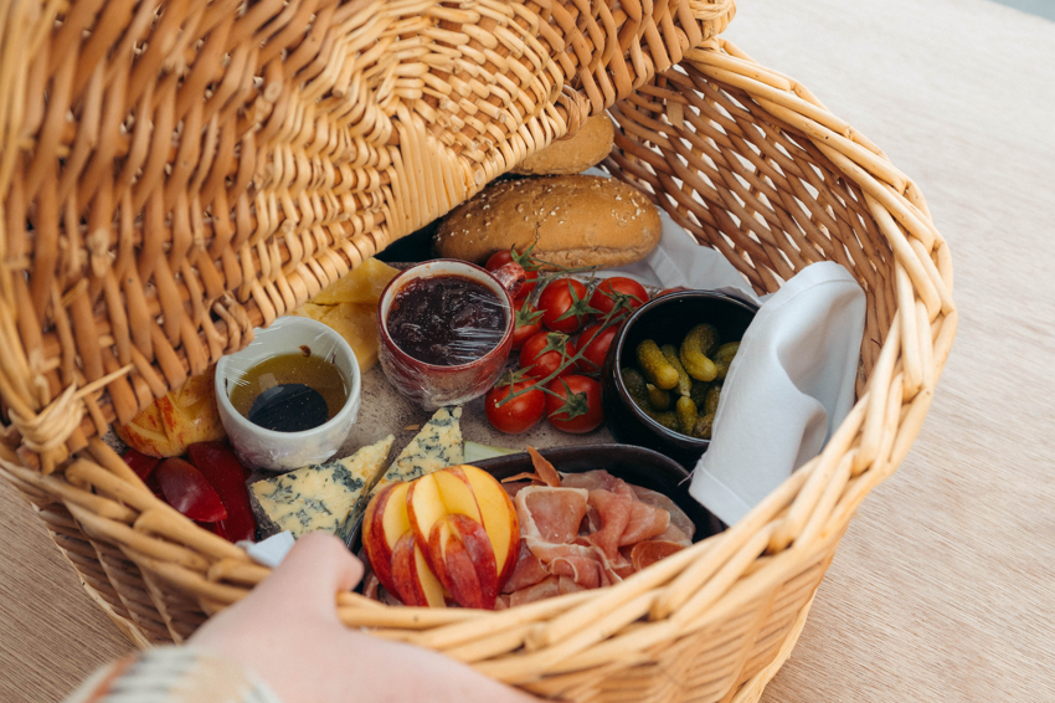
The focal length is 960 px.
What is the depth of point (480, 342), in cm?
50.9
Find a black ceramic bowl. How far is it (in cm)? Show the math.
Pixel: (612, 463)
Edges: (359, 523), (686, 478)
Apparent span = √((686 − 359)² + (523 − 478)²) = 330 px
Actual span ≈ 15.8 cm
Depth = focal length × actual span ÷ apparent span = 960 × 15.8 ÷ 330 = 46.0 cm
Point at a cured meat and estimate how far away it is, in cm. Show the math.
Pixel: (585, 532)
Edges: (520, 544), (684, 514)
Apparent span = √((684 − 520)² + (544 − 514)²) = 167 px
Actual span ≈ 7.5 cm
Depth = focal length × actual span ÷ apparent span = 960 × 7.5 ÷ 167 = 43.1 cm
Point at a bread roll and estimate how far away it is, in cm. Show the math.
Pixel: (554, 222)
Edges: (439, 225), (658, 220)
Apparent span = √((658 − 439)² + (225 − 220)²) = 219 px
Actual span ≈ 13.1 cm
Depth = focal length × actual span ÷ apparent span = 960 × 13.1 ÷ 219 = 57.4 cm
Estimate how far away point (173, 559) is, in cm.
32.5
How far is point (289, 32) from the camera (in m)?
0.34
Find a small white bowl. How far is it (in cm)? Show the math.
Pixel: (288, 442)
Edges: (267, 468), (310, 319)
Apparent span = √((310 − 267)² + (468 − 319)²) = 155 px
Actual span ≈ 7.6 cm
Depth = focal length × actual span ÷ apparent span = 960 × 7.6 ÷ 155 = 47.1 cm
